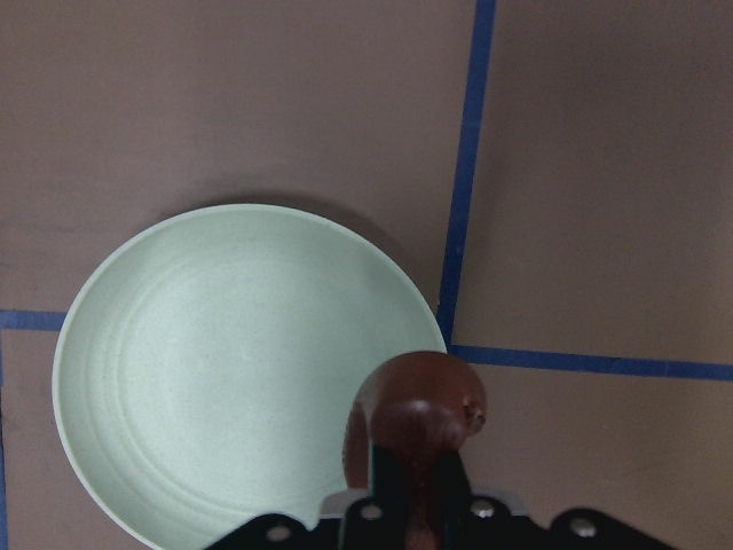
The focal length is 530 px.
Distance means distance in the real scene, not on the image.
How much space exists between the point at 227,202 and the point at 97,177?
0.216 ft

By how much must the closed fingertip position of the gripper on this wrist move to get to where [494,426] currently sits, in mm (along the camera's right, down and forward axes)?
(59, 30, 145)

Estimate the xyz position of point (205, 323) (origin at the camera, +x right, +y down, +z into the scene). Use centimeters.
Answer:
(-8.9, 2.7, 28.3)

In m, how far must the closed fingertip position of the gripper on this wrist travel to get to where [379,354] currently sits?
0.129

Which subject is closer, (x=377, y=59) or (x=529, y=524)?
(x=529, y=524)

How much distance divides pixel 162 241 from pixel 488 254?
0.168 m

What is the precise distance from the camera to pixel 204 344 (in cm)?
28.6

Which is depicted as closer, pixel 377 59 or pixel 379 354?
pixel 377 59

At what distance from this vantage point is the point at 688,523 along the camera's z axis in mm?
324

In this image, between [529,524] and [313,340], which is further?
[313,340]

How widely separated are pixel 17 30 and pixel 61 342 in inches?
6.00

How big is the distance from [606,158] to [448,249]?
95mm

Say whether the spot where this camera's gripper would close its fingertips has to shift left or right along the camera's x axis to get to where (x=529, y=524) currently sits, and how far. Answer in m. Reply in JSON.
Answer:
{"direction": "right", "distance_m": 0.023}

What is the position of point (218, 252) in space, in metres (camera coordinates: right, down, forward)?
(-0.079, -0.011, 0.273)

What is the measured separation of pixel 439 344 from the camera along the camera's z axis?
265 millimetres

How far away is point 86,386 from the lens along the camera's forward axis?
276 mm

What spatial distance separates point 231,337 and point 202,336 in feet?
0.052

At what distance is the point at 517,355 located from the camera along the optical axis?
11.72 inches

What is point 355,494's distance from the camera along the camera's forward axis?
0.129 metres

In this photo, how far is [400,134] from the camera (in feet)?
0.890

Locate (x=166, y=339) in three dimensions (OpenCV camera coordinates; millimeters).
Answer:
(-110, 35, 284)

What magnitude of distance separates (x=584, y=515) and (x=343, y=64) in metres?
0.226

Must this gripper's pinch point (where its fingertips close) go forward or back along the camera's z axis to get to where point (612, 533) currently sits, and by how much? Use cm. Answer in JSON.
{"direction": "back", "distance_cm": 5.7}

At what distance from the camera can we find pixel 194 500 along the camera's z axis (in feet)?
0.982

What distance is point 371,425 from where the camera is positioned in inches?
5.80
